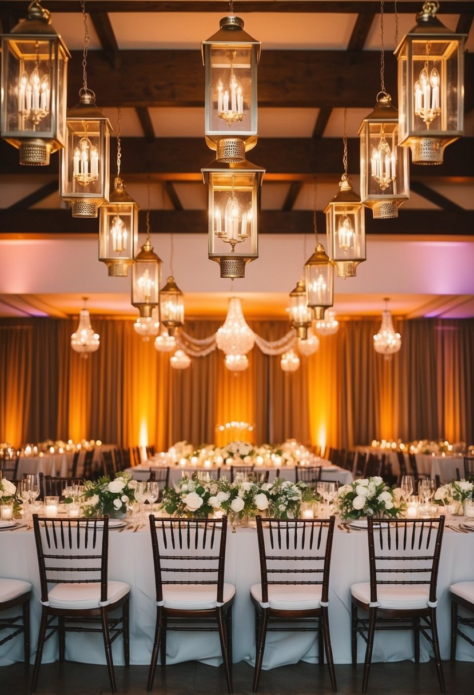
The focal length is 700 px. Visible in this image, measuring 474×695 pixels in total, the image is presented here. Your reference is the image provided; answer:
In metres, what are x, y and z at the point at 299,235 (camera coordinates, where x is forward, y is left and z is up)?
(11.04, -0.98, 1.76)

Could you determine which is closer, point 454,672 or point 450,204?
point 454,672

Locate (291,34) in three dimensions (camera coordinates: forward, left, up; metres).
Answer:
(6.49, -0.50, 2.90)

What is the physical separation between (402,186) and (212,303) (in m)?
9.51

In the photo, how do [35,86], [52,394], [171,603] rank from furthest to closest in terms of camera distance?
[52,394], [171,603], [35,86]

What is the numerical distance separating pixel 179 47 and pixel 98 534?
459cm

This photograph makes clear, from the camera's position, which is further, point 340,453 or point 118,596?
point 340,453

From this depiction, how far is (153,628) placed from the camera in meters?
4.75

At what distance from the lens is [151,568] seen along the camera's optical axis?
4785mm

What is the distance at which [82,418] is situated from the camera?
15.4m

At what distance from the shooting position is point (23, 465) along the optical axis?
10.4 meters

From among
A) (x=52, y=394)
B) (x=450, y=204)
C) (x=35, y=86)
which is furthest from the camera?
(x=52, y=394)

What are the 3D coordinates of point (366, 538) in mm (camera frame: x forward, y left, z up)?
(4824, -890, -1313)

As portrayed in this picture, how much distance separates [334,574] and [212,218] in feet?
8.40

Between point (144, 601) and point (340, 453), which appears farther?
point (340, 453)

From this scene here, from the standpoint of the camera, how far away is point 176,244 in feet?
36.1

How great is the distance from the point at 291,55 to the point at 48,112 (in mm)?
4438

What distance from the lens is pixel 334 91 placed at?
262 inches

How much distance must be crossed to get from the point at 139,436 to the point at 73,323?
2.86m

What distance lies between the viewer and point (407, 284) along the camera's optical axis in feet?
36.5

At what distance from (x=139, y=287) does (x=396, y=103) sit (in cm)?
326

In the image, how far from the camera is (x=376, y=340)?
12.7 meters

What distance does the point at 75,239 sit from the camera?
10914 millimetres
